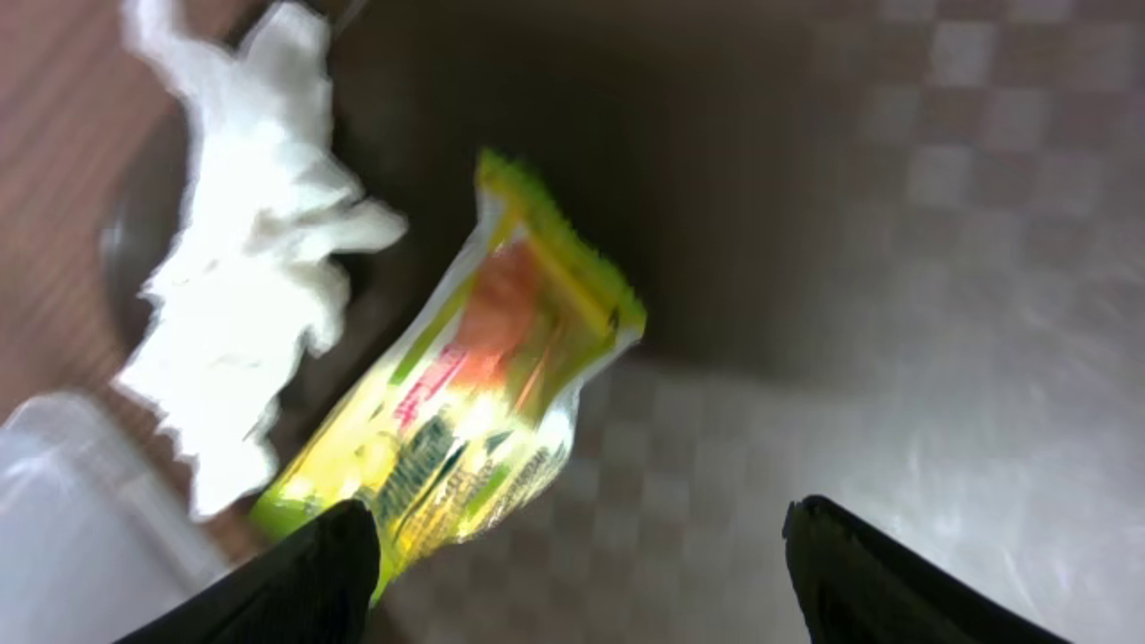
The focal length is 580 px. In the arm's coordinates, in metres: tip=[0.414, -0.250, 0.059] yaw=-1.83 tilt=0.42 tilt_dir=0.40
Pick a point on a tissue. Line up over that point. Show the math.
Tissue: pixel (247, 288)
Going straight down, the gripper lands at: (635, 418)
Offset right in the picture ≈ -0.100 m
Offset up in the picture ≈ 0.034 m
Picture right, in the arm's axes = (cos(yaw), sin(yaw)) = (cos(-1.83), sin(-1.83)) = (-0.256, -0.967)
Picture up, in the arm's axes = (-sin(yaw), cos(yaw)) = (0.967, -0.256)
Move = offset right × picture right + offset up × picture up = -0.100 × (-0.256, -0.967) + 0.034 × (0.967, -0.256) = (0.058, 0.088) m
New position = tip + move = (0.414, -0.250) + (0.058, 0.088) = (0.472, -0.162) m
Distance to move = √(0.058² + 0.088²) = 0.105 m
Lined up before the move (within 0.02 m)? 0.105 ≥ 0.02, so no
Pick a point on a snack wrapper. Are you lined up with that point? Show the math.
Snack wrapper: pixel (442, 440)
Going straight down, the gripper lands at: (635, 418)
Offset right in the picture ≈ -0.052 m
Offset up in the picture ≈ -0.008 m
Picture right, in the arm's axes = (cos(yaw), sin(yaw)) = (cos(-1.83), sin(-1.83)) = (-0.256, -0.967)
Picture up, in the arm's axes = (-sin(yaw), cos(yaw)) = (0.967, -0.256)
Move = offset right × picture right + offset up × picture up = -0.052 × (-0.256, -0.967) + (-0.008) × (0.967, -0.256) = (0.006, 0.052) m
New position = tip + move = (0.414, -0.250) + (0.006, 0.052) = (0.420, -0.198) m
Distance to move = √(0.006² + 0.052²) = 0.052 m
Lined up (within 0.02 m)? 0.052 ≥ 0.02, so no
